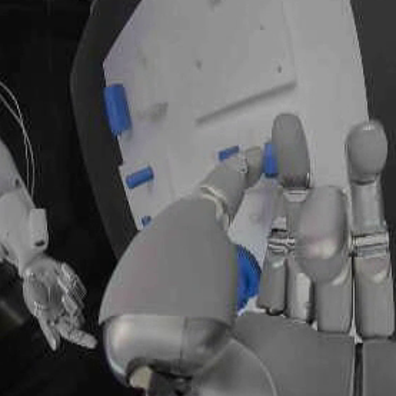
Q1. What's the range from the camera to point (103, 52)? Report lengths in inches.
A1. 13.7 in

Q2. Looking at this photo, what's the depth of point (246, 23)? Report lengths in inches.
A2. 5.1 in

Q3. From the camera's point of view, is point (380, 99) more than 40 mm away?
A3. Yes

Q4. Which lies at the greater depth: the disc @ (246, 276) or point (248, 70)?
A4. The disc @ (246, 276)

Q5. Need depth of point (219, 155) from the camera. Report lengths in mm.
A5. 164 mm

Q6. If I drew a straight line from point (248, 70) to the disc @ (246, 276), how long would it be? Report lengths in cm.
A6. 16.7 cm

